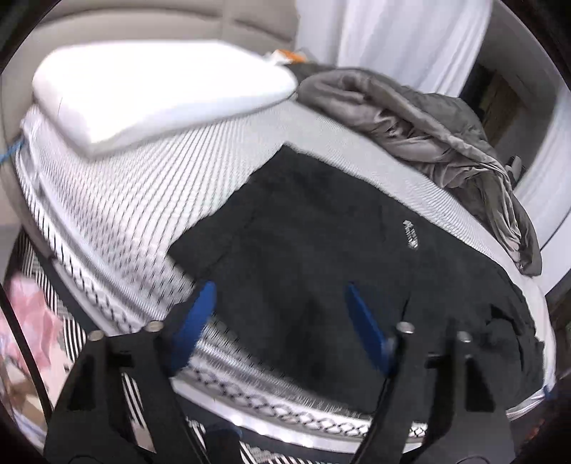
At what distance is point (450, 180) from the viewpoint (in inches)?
24.89

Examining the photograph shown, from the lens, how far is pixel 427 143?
0.559m

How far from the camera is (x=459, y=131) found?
0.557m

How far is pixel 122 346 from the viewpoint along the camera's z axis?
57 millimetres
